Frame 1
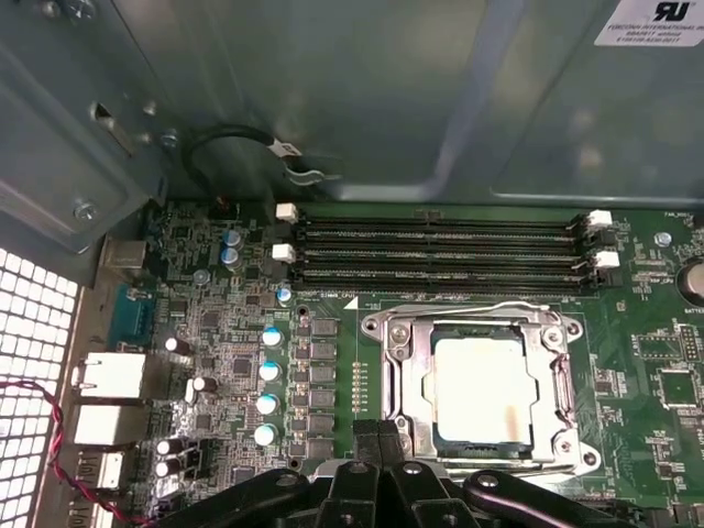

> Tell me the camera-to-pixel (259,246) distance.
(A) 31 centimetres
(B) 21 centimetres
(B) 21 centimetres
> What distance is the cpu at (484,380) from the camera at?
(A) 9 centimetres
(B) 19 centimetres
(B) 19 centimetres
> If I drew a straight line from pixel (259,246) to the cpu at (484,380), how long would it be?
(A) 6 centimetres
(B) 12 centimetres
(B) 12 centimetres
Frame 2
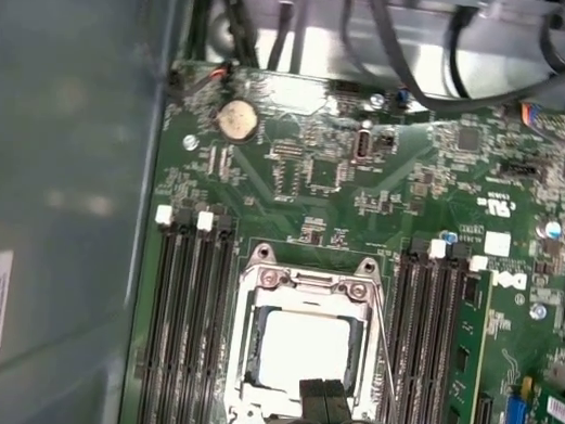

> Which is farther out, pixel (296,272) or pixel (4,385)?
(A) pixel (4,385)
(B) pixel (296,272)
(B) pixel (296,272)
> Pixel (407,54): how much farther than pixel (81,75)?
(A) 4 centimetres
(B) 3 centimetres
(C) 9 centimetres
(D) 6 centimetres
(C) 9 centimetres
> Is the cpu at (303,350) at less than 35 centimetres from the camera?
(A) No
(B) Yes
(B) Yes
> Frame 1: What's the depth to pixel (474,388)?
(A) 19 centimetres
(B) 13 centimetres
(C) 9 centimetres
(A) 19 centimetres
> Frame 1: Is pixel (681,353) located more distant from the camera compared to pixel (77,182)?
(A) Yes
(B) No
(A) Yes
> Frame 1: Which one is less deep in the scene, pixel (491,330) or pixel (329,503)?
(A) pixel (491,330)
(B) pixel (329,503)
(B) pixel (329,503)
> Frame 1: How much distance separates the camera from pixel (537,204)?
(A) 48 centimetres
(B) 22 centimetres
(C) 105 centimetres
(B) 22 centimetres
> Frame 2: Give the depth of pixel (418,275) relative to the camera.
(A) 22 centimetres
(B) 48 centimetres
(A) 22 centimetres
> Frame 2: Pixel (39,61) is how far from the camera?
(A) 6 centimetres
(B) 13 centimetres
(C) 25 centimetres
(B) 13 centimetres
